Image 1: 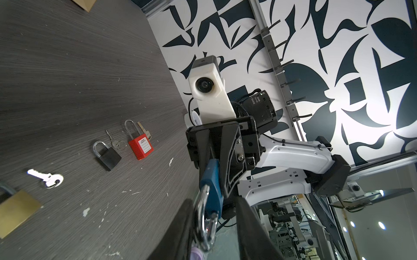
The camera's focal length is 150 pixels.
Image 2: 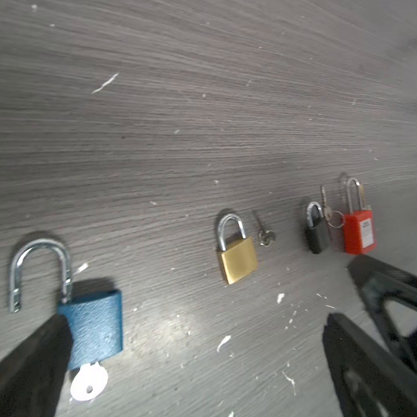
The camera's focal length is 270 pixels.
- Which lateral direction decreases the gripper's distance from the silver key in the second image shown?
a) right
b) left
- b
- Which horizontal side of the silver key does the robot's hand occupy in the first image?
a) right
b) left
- a
